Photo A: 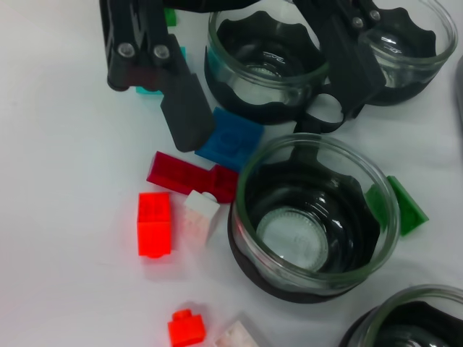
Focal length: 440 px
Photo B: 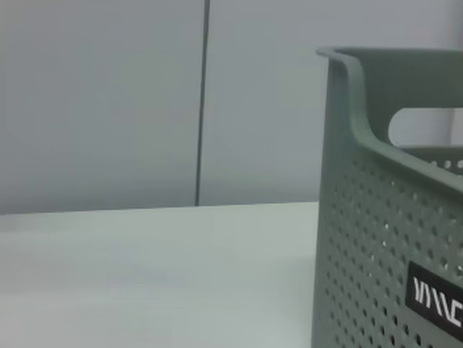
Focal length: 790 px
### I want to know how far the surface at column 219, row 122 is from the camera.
approximately 33.2 in

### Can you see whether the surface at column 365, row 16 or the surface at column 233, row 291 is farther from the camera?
the surface at column 365, row 16

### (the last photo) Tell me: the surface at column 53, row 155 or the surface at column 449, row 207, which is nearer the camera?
the surface at column 449, row 207

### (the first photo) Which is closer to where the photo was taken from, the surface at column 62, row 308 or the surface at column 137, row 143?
the surface at column 62, row 308

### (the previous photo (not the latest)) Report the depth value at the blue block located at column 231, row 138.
approximately 10.2 in

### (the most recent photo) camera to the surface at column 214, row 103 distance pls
approximately 32.9 in

